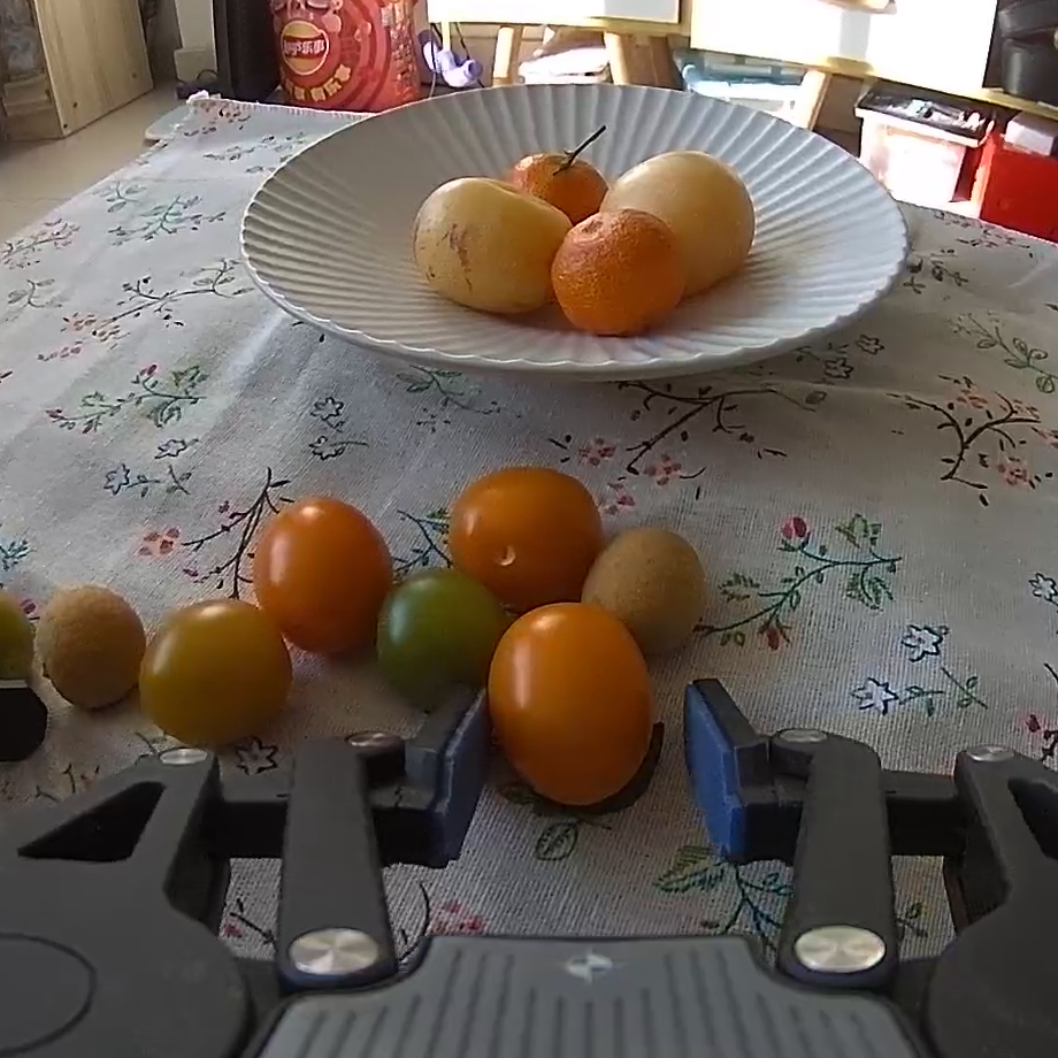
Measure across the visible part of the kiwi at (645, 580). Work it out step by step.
Real size ≈ 2.5 cm
Endpoints: (605, 545), (697, 625)
Size in pixels = sqrt((697 - 605)^2 + (625 - 545)^2) = 122 px
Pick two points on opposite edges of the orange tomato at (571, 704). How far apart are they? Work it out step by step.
Real size ≈ 3.7 cm
Endpoints: (554, 604), (590, 806)
Size in pixels = sqrt((590 - 554)^2 + (806 - 604)^2) = 205 px
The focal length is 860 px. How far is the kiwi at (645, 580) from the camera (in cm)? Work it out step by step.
Depth = focal length * real size / size in pixels = 860 * 2.5 / 122 = 17.6 cm
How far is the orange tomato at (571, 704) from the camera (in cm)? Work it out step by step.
Depth = focal length * real size / size in pixels = 860 * 3.7 / 205 = 15.5 cm
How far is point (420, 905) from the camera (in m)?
0.14
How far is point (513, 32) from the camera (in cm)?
111.9
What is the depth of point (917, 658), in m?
0.17
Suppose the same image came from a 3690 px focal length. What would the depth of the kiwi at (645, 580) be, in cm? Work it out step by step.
Depth = focal length * real size / size in pixels = 3690 * 2.5 / 122 = 75.6 cm
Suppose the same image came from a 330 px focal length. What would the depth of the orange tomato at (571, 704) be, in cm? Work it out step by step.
Depth = focal length * real size / size in pixels = 330 * 3.7 / 205 = 6.0 cm
